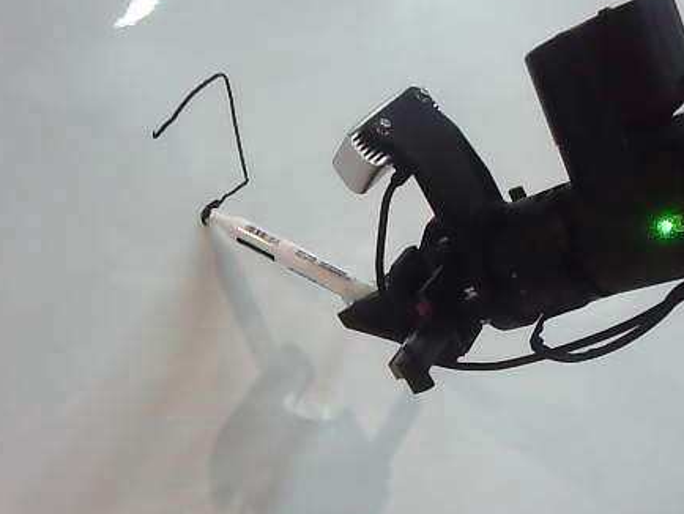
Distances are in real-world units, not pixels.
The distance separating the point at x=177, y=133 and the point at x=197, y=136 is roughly 13 millimetres.
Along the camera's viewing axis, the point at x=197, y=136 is 454 millimetres out.
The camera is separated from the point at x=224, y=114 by 463 millimetres.
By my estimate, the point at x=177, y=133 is 448 millimetres from the camera.
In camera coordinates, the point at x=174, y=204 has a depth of 446 millimetres.
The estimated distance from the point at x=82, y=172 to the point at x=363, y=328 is 185 millimetres.
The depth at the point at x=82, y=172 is 421 millimetres.
